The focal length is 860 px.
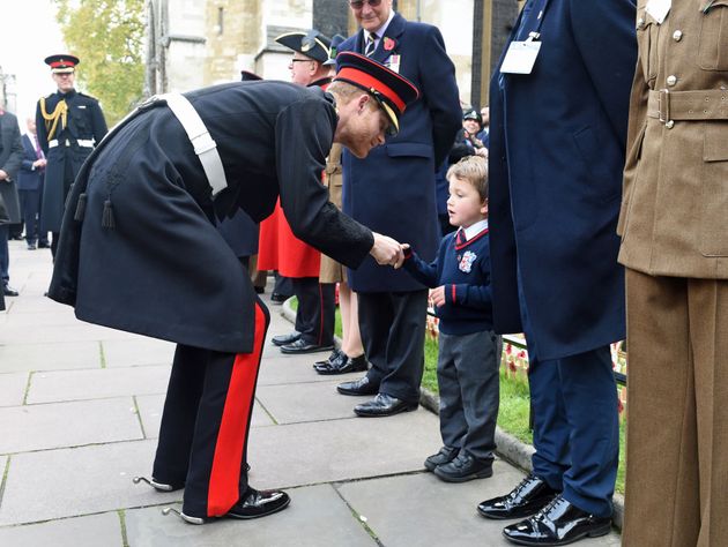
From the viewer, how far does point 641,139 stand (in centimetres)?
224

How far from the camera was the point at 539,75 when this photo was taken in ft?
9.02

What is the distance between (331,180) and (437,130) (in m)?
1.45

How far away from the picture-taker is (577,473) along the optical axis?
2.90 meters

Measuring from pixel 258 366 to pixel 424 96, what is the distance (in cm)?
195

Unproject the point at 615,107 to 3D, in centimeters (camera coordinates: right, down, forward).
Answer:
(77, -51, 264)

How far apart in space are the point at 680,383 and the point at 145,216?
175 cm

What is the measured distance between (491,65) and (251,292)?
51.8 ft

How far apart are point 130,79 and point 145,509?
40958mm

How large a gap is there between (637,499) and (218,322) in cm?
145

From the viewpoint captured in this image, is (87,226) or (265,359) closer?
(87,226)

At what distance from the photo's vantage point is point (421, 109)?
4.45 meters

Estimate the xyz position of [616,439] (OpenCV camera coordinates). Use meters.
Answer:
(0.85, 0.56, 2.89)

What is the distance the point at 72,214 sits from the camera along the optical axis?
9.98ft

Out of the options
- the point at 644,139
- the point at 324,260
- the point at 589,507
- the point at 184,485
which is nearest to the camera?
the point at 644,139

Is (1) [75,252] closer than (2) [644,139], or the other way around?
(2) [644,139]

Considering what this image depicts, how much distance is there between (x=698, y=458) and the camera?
2.19 m

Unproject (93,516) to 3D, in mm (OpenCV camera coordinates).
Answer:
(-1023, 919, 3248)

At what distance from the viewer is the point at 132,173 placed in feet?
9.50

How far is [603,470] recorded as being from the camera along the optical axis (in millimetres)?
2885

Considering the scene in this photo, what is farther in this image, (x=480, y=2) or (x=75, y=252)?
(x=480, y=2)

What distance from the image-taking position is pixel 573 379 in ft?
9.45

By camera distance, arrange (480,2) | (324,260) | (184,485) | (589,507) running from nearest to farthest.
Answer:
(589,507)
(184,485)
(324,260)
(480,2)
